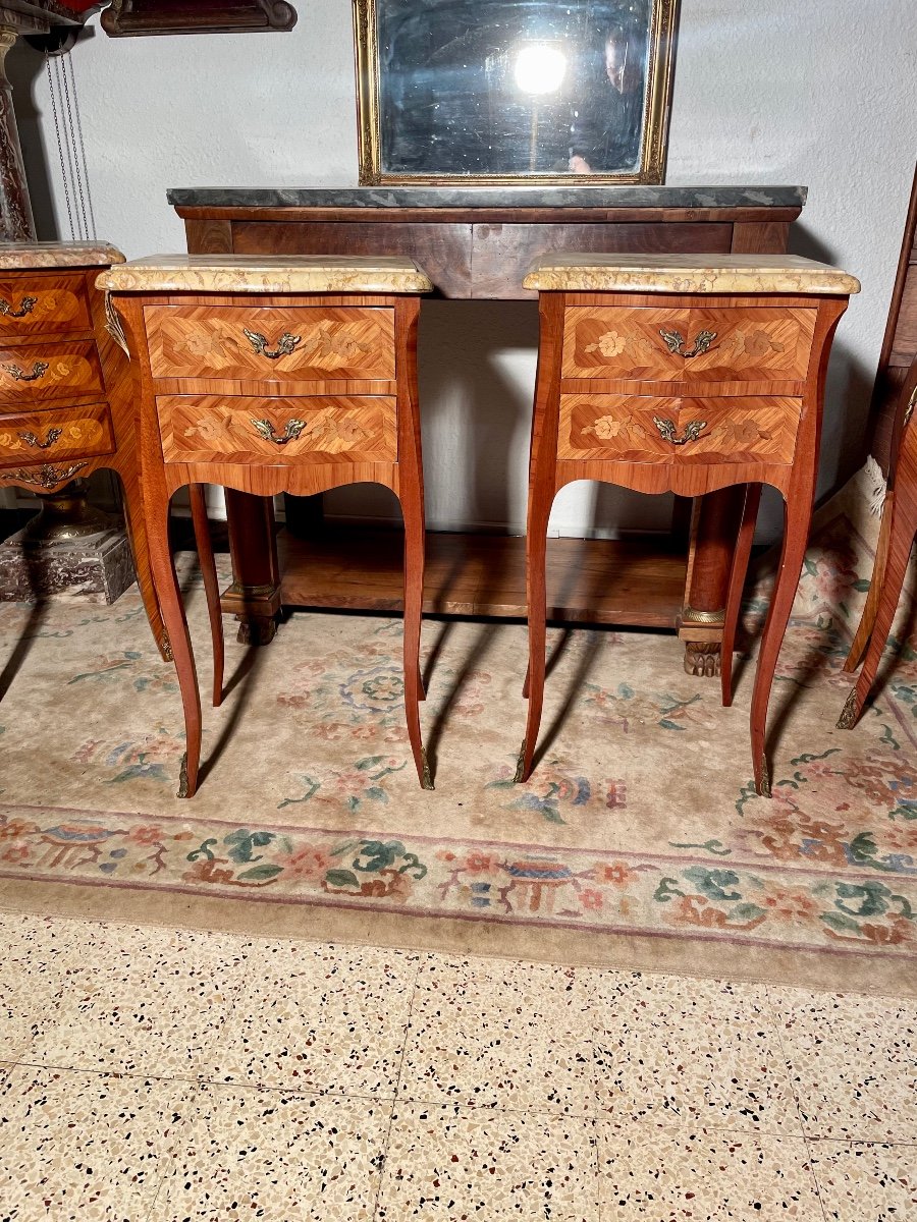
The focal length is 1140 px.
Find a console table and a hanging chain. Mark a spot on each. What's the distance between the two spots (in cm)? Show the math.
Console table: pixel (487, 268), depth: about 194.1 cm
Hanging chain: pixel (69, 147), depth: about 258.1 cm
Offset in the image plane: about 103.5 cm
Depth offset = 258.1 - 194.1 = 64.0 cm
Distance = sqrt(offset in the image plane^2 + depth offset^2) = sqrt(103.5^2 + 64.0^2) = 121.7 cm
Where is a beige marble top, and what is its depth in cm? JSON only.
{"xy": [686, 274], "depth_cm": 152.1}
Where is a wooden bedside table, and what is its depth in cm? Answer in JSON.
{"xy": [683, 408], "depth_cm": 159.5}
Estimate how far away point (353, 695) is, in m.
2.079
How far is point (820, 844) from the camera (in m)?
1.698
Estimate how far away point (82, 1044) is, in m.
1.398
